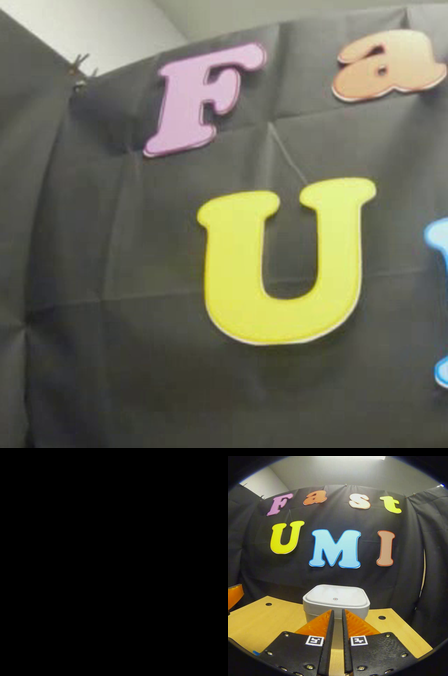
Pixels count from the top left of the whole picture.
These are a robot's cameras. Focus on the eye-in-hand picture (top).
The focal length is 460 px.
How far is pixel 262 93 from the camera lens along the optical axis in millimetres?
646

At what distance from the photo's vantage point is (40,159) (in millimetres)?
802

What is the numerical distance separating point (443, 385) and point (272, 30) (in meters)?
0.671

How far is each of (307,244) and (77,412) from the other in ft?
1.384

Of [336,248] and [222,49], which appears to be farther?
[222,49]

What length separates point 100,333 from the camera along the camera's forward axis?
0.605 metres

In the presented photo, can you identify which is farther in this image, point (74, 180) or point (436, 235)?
point (74, 180)

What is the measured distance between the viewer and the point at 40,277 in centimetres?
69.9

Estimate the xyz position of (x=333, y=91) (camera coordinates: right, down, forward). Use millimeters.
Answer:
(133, -212, 590)

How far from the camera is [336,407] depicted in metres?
0.436

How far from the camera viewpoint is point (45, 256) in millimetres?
709

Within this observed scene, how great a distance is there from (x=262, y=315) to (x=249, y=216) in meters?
0.143

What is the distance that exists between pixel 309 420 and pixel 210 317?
0.601 feet

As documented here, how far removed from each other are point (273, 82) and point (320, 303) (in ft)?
1.255

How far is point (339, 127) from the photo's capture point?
0.565m

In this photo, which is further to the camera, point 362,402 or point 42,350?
point 42,350

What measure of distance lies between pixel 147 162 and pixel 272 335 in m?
0.362

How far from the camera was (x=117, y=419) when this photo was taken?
55.0cm

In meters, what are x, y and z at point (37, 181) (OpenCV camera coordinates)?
(-0.352, -0.109, 0.789)

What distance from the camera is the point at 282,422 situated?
1.497ft

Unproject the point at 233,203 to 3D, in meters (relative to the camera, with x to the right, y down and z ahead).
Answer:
(0.011, -0.029, 0.582)
